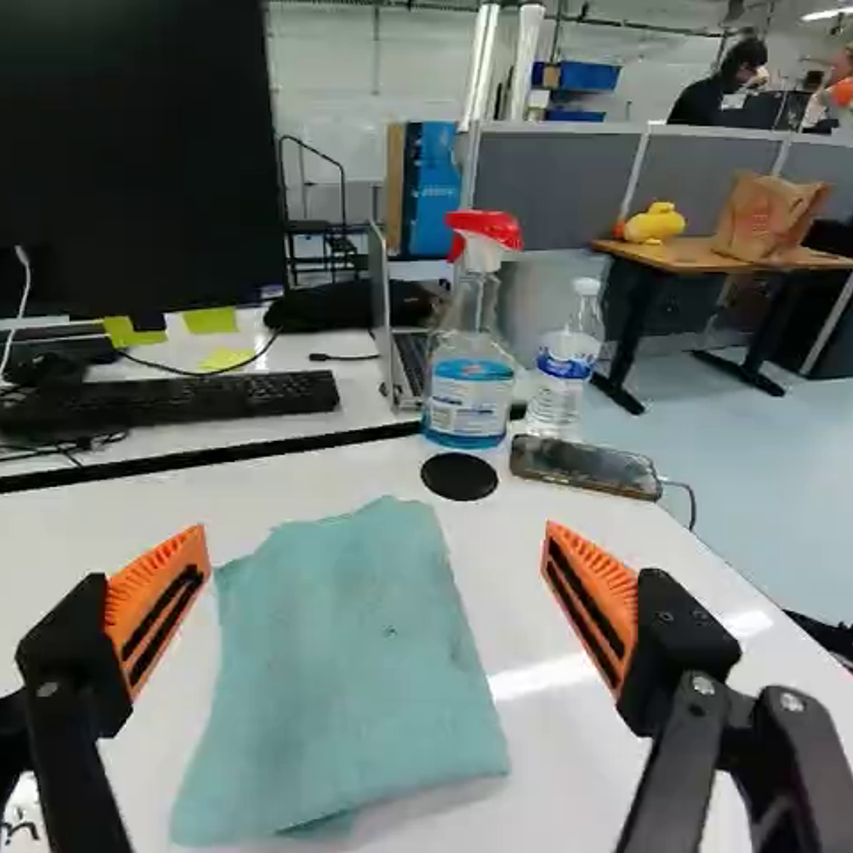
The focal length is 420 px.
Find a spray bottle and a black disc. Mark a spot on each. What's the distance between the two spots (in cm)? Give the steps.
Spray bottle: pixel (470, 382), depth ≈ 49.1 cm
Black disc: pixel (454, 475), depth ≈ 49.9 cm
Offset across the image ≈ 10.9 cm
Depth offset = 49.9 - 49.1 = 0.8 cm
Straight-line distance = √(offset across the image² + depth offset²) = √(10.9² + 0.8²) = 10.9 cm
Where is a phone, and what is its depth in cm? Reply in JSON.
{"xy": [564, 462], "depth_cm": 50.1}
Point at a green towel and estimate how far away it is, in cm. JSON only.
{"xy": [350, 702], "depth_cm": 26.8}
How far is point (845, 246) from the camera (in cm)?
219.2
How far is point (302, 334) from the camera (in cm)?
88.3
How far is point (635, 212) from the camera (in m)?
1.966
